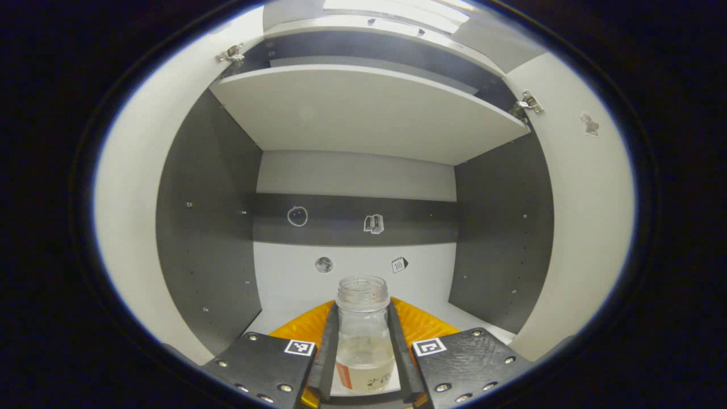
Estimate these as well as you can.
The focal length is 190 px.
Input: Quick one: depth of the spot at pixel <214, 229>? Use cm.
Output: It's about 20.8 centimeters away.
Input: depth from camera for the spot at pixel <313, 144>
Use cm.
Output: Somewhere near 37.3 centimeters.
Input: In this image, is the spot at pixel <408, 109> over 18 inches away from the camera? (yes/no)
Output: no
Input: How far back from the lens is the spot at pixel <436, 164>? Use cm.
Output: Depth: 46.9 centimeters.
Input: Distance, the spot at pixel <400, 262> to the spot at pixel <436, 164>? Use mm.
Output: They're about 316 millimeters apart.
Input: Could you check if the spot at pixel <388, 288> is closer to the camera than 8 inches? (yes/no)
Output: no
